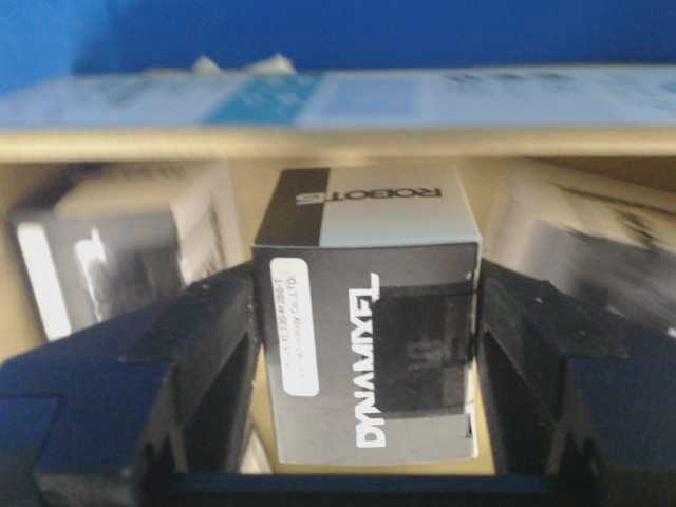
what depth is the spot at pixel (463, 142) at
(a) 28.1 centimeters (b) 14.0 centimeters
(b) 14.0 centimeters
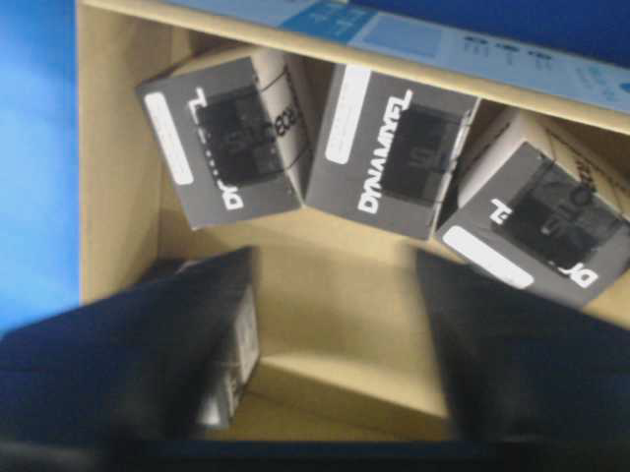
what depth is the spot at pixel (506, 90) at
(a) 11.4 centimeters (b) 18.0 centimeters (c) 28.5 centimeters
(b) 18.0 centimeters
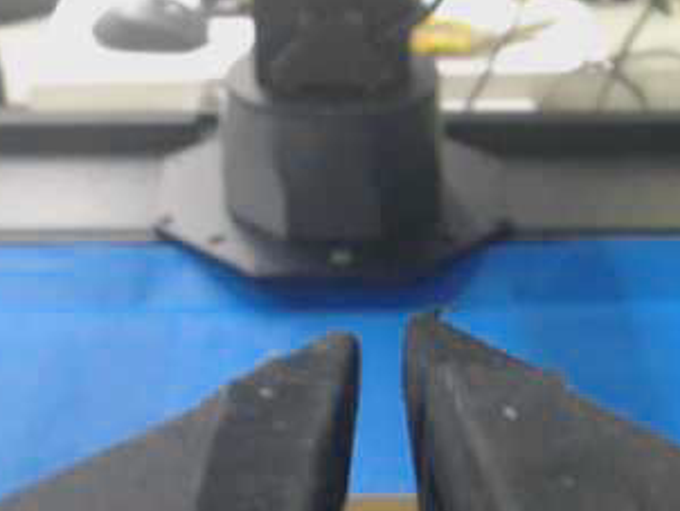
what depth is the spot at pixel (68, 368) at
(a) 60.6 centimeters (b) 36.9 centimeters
(a) 60.6 centimeters
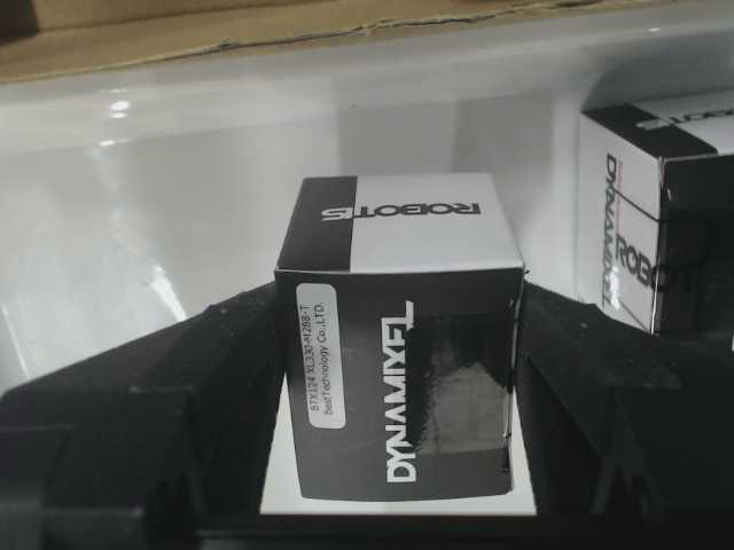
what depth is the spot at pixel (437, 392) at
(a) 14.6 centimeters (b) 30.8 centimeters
(a) 14.6 centimeters
